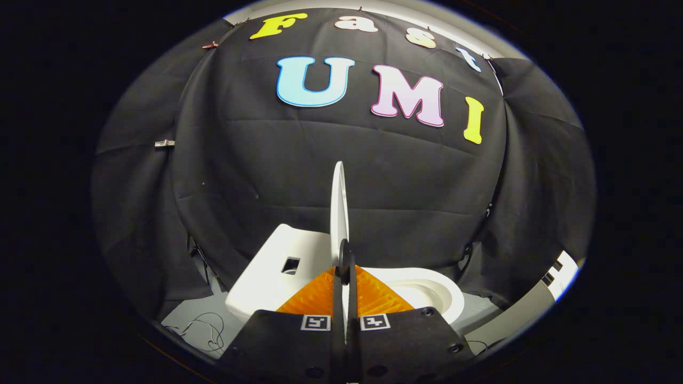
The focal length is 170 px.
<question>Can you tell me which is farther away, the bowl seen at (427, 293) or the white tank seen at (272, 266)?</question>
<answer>The bowl</answer>
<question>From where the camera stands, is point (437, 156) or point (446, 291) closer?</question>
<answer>Point (446, 291)</answer>
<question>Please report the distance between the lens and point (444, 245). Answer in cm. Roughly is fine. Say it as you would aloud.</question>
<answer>Ninety-three centimetres</answer>
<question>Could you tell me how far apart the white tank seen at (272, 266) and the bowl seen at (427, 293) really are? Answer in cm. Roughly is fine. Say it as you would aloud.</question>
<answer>Fifty-nine centimetres</answer>
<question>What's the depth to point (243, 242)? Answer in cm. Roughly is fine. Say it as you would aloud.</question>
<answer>Seventy-five centimetres</answer>
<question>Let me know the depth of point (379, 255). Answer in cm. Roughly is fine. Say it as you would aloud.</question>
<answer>Eighty-eight centimetres</answer>
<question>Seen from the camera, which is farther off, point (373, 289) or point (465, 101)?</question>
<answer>Point (465, 101)</answer>
